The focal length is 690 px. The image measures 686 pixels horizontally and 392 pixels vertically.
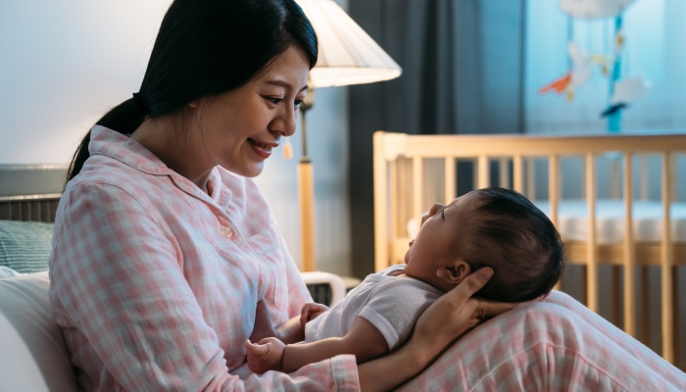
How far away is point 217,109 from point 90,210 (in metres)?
0.27

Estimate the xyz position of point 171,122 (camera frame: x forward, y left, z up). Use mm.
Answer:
(1085, 270, 115)

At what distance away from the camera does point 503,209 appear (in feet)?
3.22

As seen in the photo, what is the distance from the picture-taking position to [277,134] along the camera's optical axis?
3.74 ft

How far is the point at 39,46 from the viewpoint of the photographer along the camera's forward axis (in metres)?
1.64

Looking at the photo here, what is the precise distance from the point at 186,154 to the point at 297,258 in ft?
6.31

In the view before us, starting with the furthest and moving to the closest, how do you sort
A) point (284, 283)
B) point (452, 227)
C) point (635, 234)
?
point (635, 234) > point (284, 283) > point (452, 227)

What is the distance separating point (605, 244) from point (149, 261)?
168 centimetres

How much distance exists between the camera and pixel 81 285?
2.77 feet

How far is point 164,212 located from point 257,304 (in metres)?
0.26

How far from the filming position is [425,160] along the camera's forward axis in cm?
268

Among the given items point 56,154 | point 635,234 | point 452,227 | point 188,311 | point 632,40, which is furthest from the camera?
point 632,40

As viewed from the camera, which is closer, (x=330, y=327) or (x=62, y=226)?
(x=62, y=226)

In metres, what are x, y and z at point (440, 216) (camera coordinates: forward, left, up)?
(1.06, -0.15, -0.03)

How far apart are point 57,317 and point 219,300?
23cm

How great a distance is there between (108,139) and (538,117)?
227 centimetres

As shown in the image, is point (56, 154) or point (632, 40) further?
point (632, 40)

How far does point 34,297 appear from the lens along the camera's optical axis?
1.00 m

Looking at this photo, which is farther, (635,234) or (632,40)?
(632,40)

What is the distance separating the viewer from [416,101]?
9.91 ft

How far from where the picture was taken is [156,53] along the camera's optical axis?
1.06 m

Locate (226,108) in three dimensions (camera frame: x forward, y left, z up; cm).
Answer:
(106, 18, 14)

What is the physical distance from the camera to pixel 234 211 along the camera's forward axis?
1251 millimetres
